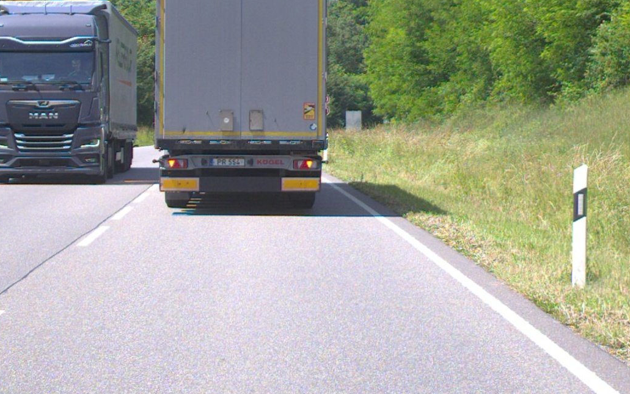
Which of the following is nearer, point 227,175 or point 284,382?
point 284,382

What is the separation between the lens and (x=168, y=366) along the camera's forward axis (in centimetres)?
1260

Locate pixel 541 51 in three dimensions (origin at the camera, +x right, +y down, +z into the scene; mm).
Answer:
(6775, -4334, 62670)

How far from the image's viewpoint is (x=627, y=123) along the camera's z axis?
46.7m

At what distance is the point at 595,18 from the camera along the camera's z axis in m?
58.2

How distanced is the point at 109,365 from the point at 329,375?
1.39 meters

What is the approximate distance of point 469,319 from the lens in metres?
15.7

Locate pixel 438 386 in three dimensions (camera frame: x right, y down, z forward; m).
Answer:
(0.70, 1.06, 11.85)

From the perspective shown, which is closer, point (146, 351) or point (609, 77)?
point (146, 351)

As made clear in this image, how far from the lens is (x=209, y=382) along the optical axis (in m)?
12.0

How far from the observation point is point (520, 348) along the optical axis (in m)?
13.8

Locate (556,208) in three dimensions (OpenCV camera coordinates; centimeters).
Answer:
(345, 17, 2990)

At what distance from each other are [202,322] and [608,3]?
4408cm

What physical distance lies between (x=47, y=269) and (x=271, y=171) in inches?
534

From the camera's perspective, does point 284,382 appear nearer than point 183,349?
Yes

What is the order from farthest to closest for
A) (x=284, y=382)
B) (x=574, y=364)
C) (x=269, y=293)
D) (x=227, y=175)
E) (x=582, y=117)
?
(x=582, y=117), (x=227, y=175), (x=269, y=293), (x=574, y=364), (x=284, y=382)

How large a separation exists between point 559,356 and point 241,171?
18.5 metres

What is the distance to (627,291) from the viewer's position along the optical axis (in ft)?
58.4

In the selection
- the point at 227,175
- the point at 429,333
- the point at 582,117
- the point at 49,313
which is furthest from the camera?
the point at 582,117

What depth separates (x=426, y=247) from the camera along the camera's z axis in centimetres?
2430

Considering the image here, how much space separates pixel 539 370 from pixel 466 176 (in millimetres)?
30320

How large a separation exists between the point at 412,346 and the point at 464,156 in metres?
34.8

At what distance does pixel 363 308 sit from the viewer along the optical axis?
16456 mm
